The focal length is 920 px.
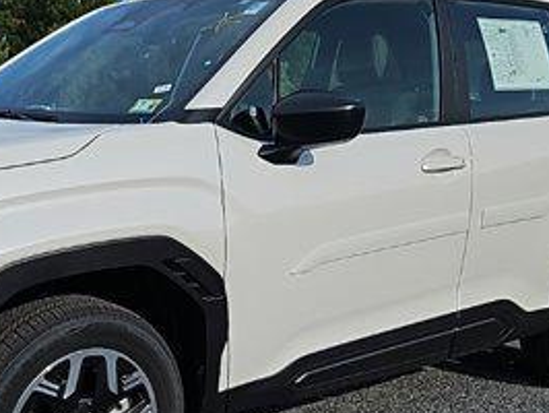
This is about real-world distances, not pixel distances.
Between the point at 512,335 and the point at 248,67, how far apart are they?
69.4 inches

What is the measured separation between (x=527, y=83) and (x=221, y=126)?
1.69 m

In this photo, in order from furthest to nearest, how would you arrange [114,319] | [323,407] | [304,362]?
[323,407]
[304,362]
[114,319]

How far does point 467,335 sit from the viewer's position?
373cm

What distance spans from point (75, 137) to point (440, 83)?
1.60 meters

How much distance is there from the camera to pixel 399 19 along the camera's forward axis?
11.8ft

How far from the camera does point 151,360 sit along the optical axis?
2.64 metres

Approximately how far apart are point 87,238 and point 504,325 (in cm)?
208

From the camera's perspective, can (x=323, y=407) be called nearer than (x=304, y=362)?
No

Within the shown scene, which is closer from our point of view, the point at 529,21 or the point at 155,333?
the point at 155,333

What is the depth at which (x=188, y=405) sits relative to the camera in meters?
2.91

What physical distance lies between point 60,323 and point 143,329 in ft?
0.93

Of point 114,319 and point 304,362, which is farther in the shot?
point 304,362

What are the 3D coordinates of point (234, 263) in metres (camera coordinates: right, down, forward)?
(-0.12, 0.17, 2.81)

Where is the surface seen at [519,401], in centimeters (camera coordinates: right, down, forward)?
(107, 87, 421)

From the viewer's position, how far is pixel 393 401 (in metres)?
4.08

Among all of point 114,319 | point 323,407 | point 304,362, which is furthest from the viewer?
point 323,407

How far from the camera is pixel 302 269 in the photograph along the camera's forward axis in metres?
3.00

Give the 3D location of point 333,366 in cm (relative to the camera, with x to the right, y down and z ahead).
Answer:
(20, 55, 319)

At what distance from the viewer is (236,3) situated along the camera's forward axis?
338 cm

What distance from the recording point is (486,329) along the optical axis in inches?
150

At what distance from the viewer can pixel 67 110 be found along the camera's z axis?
3.10 meters

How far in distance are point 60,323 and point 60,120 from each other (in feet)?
2.68
